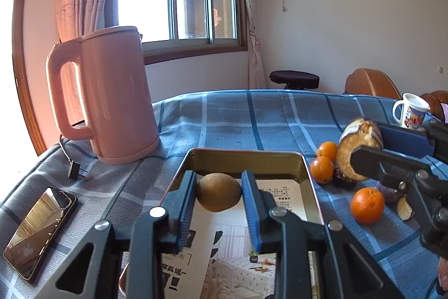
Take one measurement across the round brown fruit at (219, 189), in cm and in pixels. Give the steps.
Physical size ≈ 2.5 cm
Opposite edges: (219, 172), (219, 212)
Size in the image = 212 - 172 = 40 px
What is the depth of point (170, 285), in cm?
11.7
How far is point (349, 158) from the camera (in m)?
0.10
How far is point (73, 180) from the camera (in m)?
0.24
